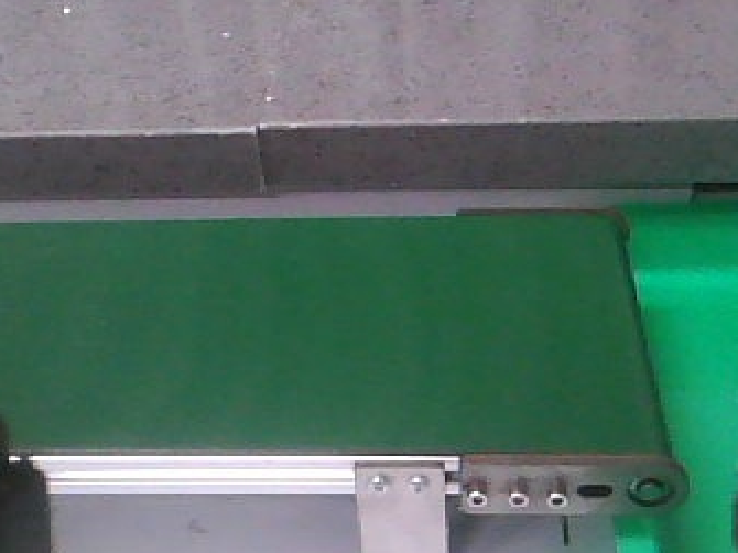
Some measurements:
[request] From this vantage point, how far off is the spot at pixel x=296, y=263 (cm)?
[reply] Around 49.7 centimeters.
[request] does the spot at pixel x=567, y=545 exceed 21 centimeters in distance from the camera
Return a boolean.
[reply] True
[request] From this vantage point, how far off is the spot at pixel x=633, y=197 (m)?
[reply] Around 0.570 meters.
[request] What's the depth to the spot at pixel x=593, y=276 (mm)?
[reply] Around 478 millimeters.
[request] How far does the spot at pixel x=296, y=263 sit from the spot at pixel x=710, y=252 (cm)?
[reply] Around 22.7 centimeters.
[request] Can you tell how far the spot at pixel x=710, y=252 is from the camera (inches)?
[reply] Around 22.6 inches.
